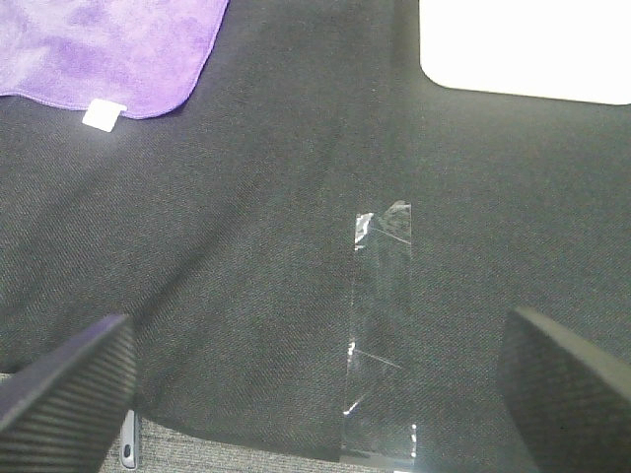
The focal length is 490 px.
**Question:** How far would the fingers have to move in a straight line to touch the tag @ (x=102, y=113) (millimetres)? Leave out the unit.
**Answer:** 399

